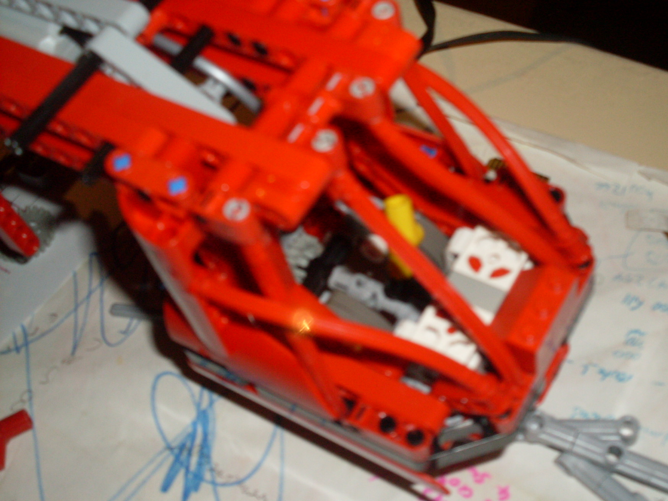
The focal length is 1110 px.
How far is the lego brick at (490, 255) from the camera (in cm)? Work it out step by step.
Edges: (455, 230), (530, 267)
Physical size ≈ 2.3 cm
Size in the image = √((530 - 455)² + (267 - 230)²) = 84 px
Depth = focal length × physical size / size in the image = 1110 × 2.3 / 84 = 30.4 cm
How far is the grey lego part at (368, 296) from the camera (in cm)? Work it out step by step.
Edges: (330, 274), (419, 316)
Physical size ≈ 2.7 cm
Size in the image = √((419 - 330)² + (316 - 274)²) = 98 px
Depth = focal length × physical size / size in the image = 1110 × 2.7 / 98 = 30.6 cm
